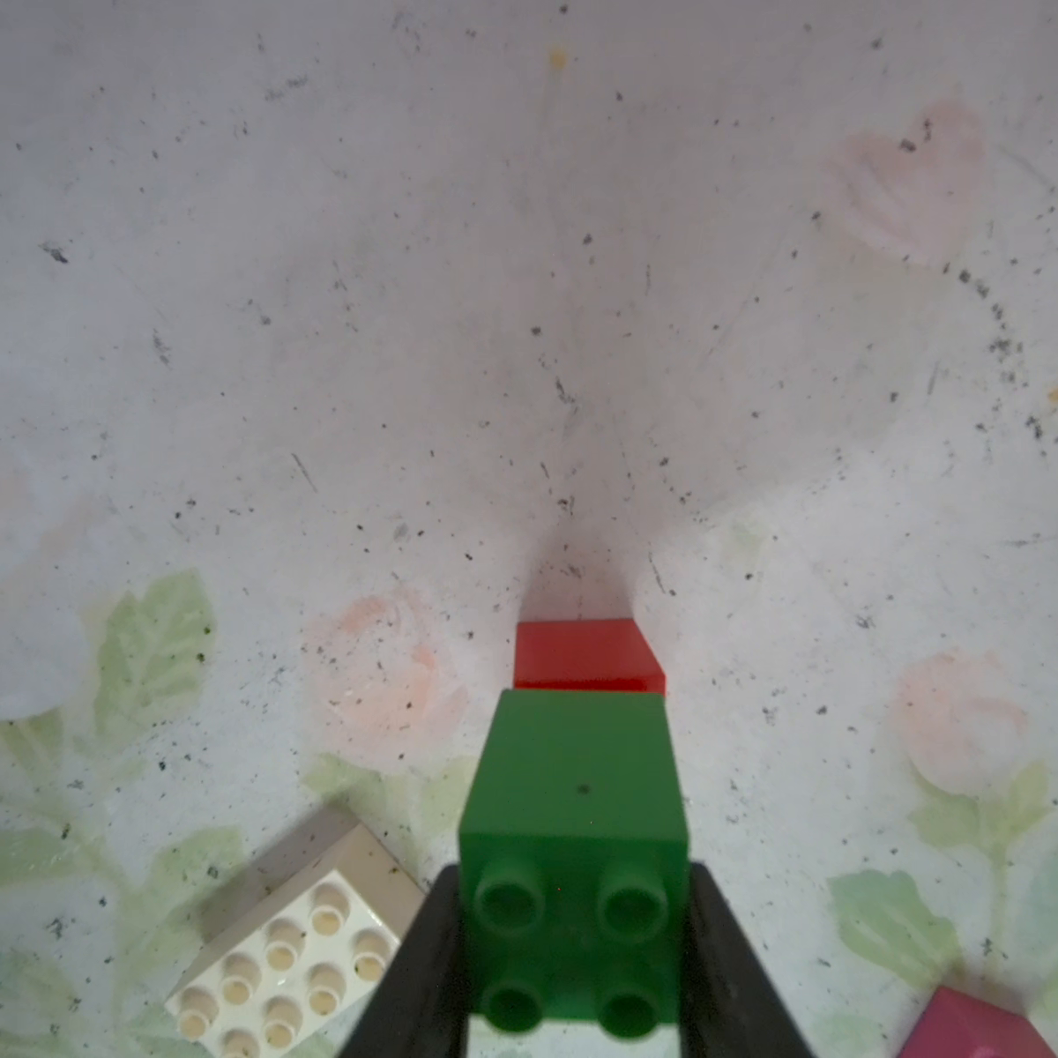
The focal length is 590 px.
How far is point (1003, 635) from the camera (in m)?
0.160
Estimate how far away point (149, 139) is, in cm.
13.9
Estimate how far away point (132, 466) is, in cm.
15.3
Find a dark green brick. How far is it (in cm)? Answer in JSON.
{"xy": [576, 846], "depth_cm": 7.9}
